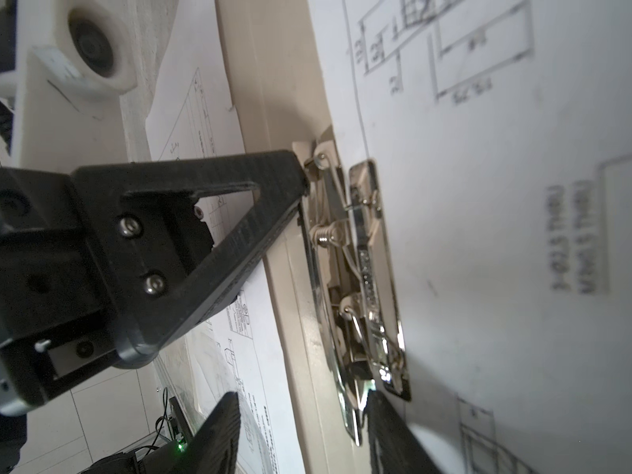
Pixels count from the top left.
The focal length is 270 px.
Straight-line distance, the surface at <244, 327> to the surface at <518, 30>: 17.8 cm.
The distance from the camera to the surface at <518, 30> is 5.5 cm.
From the viewpoint of this photo, the surface at <265, 334> is 15.6 cm away.
From the camera, the surface at <244, 327> is more distant than the surface at <147, 333> by 8.4 cm.
The distance from the camera to the surface at <246, 451> comes out to 21.2 cm.
Relative to the camera, the surface at <373, 341> sits at a depth of 9.1 cm.
